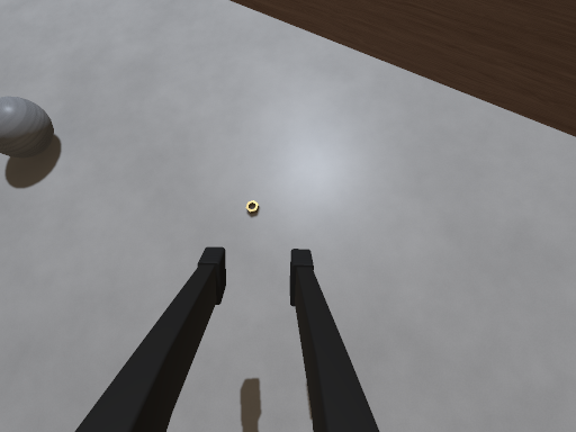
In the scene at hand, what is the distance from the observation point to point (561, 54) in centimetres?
116.0

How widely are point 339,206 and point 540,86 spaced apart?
1.225 metres

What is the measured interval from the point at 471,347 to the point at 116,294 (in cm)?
27.0

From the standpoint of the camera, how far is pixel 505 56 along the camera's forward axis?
1.185 metres

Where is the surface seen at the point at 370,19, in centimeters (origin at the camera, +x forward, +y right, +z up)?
(133.3, 32.4, 76.8)

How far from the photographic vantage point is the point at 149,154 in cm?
32.9

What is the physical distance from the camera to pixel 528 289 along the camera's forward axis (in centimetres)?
24.2

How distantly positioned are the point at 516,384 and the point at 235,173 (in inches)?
10.25

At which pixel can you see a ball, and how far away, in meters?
[24,127], 0.306 meters

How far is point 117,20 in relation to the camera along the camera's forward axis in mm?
415

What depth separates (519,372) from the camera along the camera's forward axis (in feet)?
0.732

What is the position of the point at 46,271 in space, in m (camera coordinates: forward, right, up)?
(0.294, -0.208, -0.048)

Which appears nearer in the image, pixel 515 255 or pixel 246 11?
pixel 515 255

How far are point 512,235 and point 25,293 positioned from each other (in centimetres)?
39.7

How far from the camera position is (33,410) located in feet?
0.823

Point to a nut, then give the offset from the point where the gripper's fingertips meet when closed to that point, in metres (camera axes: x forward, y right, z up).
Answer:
(251, 204), offset (0.108, -0.015, 0.038)

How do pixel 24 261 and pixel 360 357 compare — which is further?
pixel 24 261

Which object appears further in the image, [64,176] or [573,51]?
[573,51]

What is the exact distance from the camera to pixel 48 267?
0.968 feet
